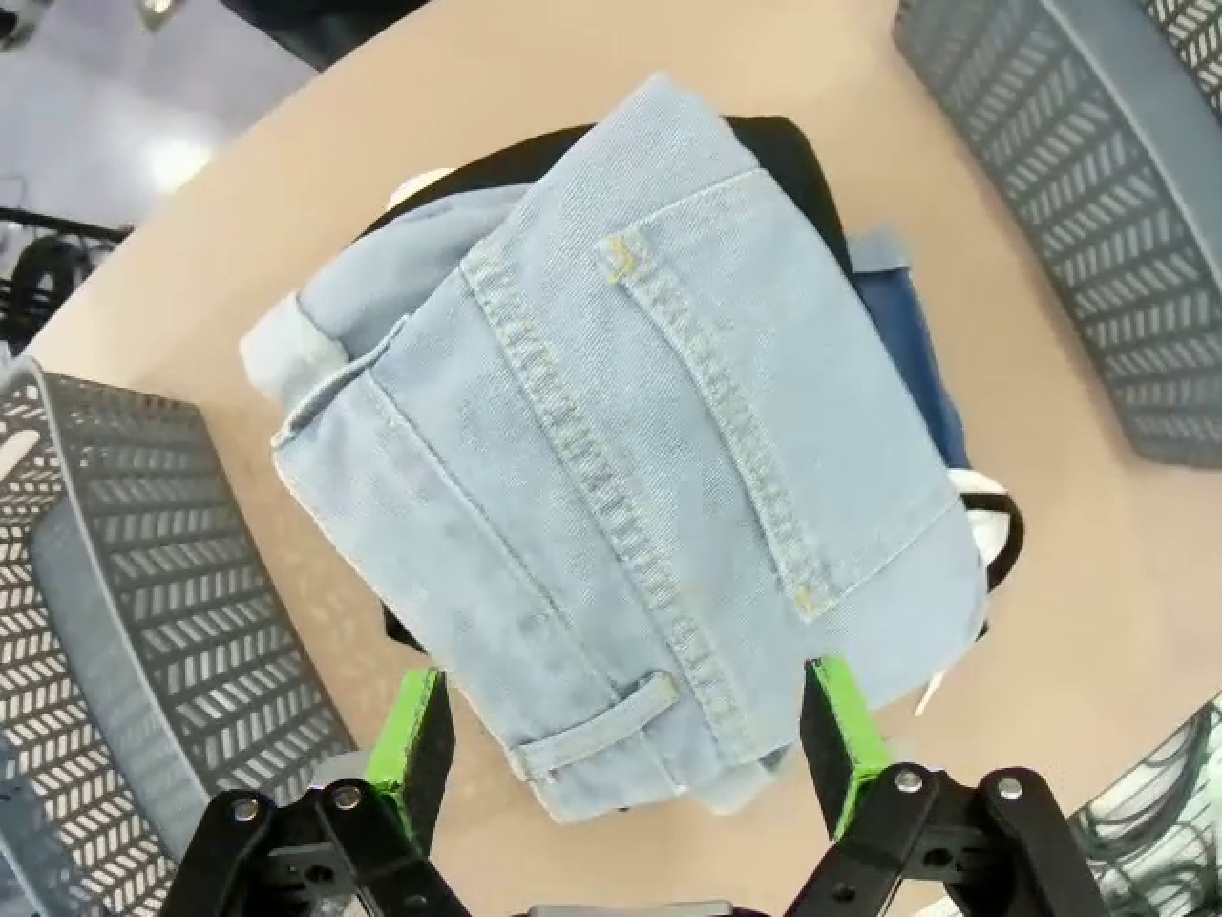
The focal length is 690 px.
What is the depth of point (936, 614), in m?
0.212
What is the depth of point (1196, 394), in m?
0.217
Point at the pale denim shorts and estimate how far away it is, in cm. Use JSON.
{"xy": [631, 438], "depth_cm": 19.2}
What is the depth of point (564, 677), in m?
0.209
